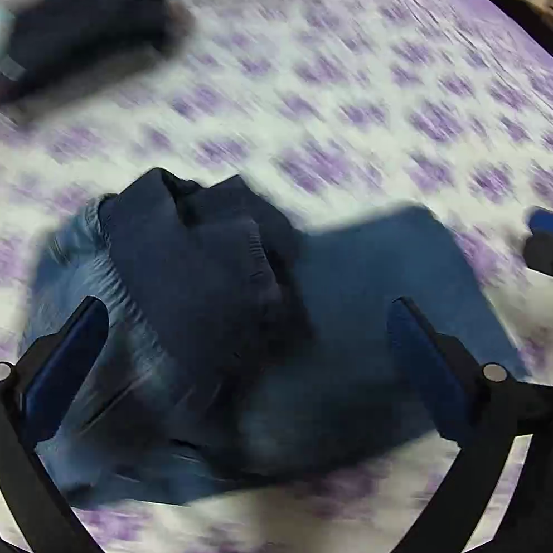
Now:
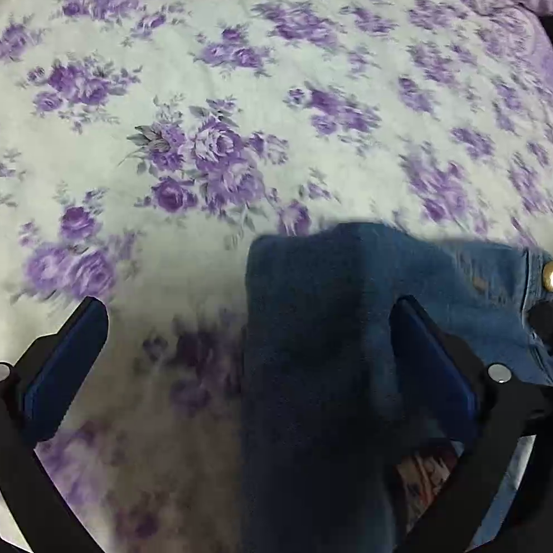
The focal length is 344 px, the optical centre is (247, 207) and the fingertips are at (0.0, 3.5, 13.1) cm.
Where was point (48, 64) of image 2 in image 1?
[56, 195]
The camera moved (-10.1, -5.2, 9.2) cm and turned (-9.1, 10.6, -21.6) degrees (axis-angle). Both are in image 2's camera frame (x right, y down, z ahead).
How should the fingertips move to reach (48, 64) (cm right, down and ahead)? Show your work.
Same point in image 1: (56, 195)
Lens distortion: large, but it has little effect on this depth
Without the rotation = (56, 195) rotated by (9.1, -10.6, 21.6) degrees = (-13, 40)
Parallax in x = -13 - 48 = -61 px
Pixels from centre = -13 - 247 = -260 px
Depth = (focal length × move right - pixels from centre × move ahead) / parallax = (344 × (-10.1) - (-260) × 9.2) / (-61) = (-3474.4 - (-2392)) / (-61) = -1082.4 / (-61) = 17.7 cm
Right of the camera ≈ -12.5 cm
Down from the camera ≈ -9.0 cm
From the fingertips = (right, down, depth) - fingertips = (-12.5, -9.0, 17.7) - (0.0, 3.5, 13.1) = (-12.5, -12.5, 4.6) cm
Between the fingers? no
